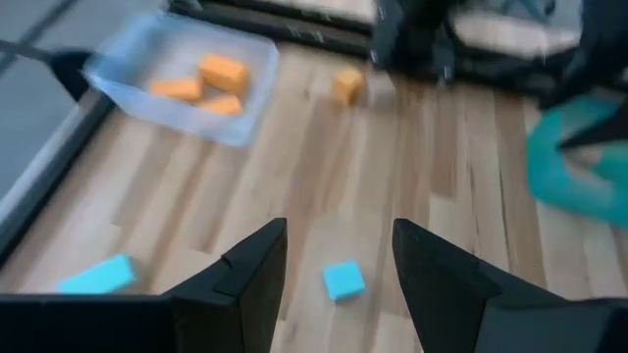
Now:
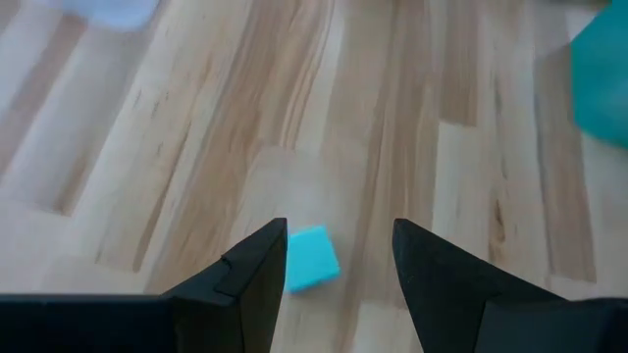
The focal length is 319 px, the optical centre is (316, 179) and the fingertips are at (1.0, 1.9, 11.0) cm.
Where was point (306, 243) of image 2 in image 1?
[342, 270]
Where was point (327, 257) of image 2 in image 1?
[356, 279]
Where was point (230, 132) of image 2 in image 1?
[296, 207]
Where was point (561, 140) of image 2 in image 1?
[521, 207]
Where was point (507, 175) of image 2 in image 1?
[479, 232]
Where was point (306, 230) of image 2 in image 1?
[342, 263]
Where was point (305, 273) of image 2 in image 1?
[340, 288]
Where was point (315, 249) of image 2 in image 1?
[348, 274]
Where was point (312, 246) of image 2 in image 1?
[346, 272]
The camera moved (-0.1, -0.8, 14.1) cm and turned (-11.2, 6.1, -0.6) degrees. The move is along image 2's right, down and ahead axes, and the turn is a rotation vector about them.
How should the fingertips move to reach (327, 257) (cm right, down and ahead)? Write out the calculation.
Same point in image 1: (356, 279)
Lens distortion: small
Corrected for the turn = (356, 279) rotated by (11.2, -6.1, 0.6) degrees = (320, 213)
Parallax in y = 213 − 257 = -44 px
Pixels from centre = 213 − 179 = 34 px
Depth = (focal length × move down − pixels from centre × move ahead) / parallax = (319 × (-0.8) − 34 × 14.1) / (-44) = (-255.2 − 479.4) / (-44) = -734.6 / (-44) = 16.7 cm
Right of the camera = (x − centre x) × depth / focal length = (327 − 316) × 16.7 / 319 = 0.6 cm
Down from the camera = (y − centre y) × depth / focal length = (257 − 179) × 16.7 / 319 = 4.1 cm
From the fingertips = (right, down, depth) − fingertips = (0.6, 4.1, 16.7) − (1.0, 1.9, 11.0) = (-0.4, 2.2, 5.7) cm
Would the fingertips close on that exact spot? no
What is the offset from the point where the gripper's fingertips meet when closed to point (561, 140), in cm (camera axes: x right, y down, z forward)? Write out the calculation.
Same point in image 1: (521, 207)
Lens distortion: small
Corrected for the turn = (521, 207) rotated by (11.2, -6.1, 0.6) degrees = (476, 146)
Parallax in x = 476 − 561 = -85 px
Pixels from centre = 476 − 316 = 160 px
Depth = (focal length × move right − pixels from centre × move ahead) / parallax = (319 × (-0.1) − 160 × 14.1) / (-85) = (-31.9 − 2256) / (-85) = -2287.9 / (-85) = 26.9 cm
Right of the camera ≈ 21.0 cm
Down from the camera ≈ -3.3 cm
From the fingertips = (right, down, depth) − fingertips = (21.0, -3.3, 26.9) − (1.0, 1.9, 11.0) = (20.0, -5.2, 15.9) cm
Would the fingertips close on that exact spot? no
